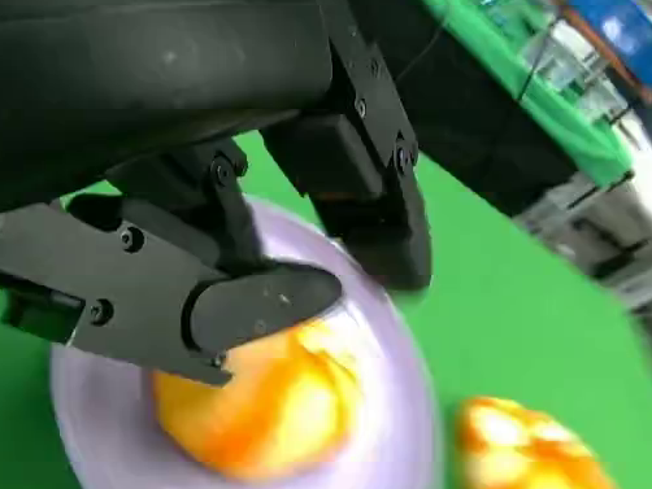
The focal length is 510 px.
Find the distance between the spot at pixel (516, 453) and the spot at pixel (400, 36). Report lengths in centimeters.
Approximately 70.4 centimetres.

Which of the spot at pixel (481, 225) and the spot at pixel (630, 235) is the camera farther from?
The spot at pixel (630, 235) is deeper.

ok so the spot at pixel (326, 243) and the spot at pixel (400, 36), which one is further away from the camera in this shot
Looks like the spot at pixel (400, 36).

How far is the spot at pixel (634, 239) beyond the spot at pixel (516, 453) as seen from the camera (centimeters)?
By about 318.9 centimetres.

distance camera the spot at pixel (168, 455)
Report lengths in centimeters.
The camera is 20.6 centimetres from the spot at pixel (168, 455).

